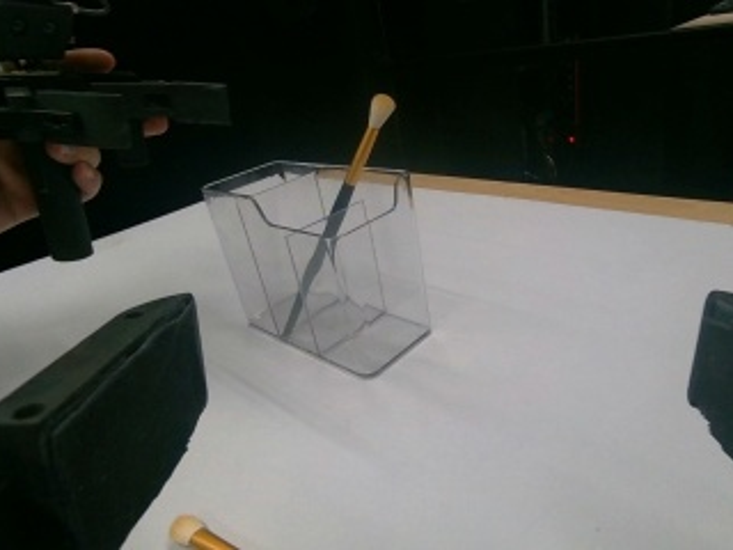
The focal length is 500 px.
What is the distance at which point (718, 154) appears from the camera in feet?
4.901

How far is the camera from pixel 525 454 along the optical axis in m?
0.212

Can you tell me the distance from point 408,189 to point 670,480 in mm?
179

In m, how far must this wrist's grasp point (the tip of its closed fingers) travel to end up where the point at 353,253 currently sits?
0.141

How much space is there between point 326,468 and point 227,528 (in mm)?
46

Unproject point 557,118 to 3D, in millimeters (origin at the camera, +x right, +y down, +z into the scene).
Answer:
(801, -657, 2029)

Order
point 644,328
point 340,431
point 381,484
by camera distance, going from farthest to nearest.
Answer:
point 644,328
point 340,431
point 381,484

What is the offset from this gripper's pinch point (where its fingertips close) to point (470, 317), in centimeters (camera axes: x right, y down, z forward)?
(5.1, 2.1, 20.5)

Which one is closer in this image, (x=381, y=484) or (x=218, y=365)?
(x=381, y=484)

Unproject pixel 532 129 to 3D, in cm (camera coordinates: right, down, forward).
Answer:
(65.1, -57.0, 190.6)

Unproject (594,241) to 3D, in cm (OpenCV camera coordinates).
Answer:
(17.8, -2.6, 37.7)

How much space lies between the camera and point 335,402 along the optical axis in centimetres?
26.8

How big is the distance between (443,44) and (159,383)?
1752 millimetres

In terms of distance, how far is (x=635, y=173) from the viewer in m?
1.697

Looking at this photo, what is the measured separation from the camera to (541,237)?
40.2cm

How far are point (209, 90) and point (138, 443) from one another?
28.7cm

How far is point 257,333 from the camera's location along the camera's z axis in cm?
35.1

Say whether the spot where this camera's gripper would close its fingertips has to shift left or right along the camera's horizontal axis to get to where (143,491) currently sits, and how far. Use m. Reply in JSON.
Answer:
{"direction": "left", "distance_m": 0.047}

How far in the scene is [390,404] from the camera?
258 millimetres

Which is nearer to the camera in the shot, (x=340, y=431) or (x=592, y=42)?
(x=340, y=431)

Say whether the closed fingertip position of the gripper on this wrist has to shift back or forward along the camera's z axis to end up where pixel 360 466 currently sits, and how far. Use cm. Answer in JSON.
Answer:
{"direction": "forward", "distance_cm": 11.3}

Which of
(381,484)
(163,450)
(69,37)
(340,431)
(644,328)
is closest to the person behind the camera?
(163,450)

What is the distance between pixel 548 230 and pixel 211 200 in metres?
0.268

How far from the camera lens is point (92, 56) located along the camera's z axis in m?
0.325

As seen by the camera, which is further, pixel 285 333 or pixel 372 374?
pixel 285 333

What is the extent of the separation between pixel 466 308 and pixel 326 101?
141.1 centimetres

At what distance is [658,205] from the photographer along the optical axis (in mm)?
464
